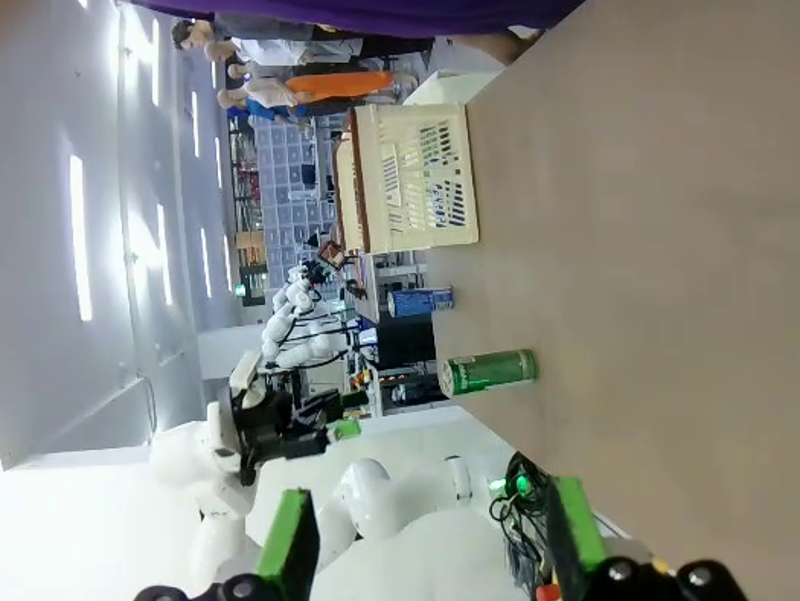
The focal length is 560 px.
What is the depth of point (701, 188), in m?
0.374
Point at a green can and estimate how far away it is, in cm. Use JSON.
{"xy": [489, 372], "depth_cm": 70.5}
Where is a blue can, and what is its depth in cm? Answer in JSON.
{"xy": [421, 302], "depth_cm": 105.4}
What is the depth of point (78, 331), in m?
2.647
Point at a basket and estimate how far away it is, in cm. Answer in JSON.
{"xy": [415, 180], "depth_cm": 85.7}
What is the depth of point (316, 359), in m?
2.816
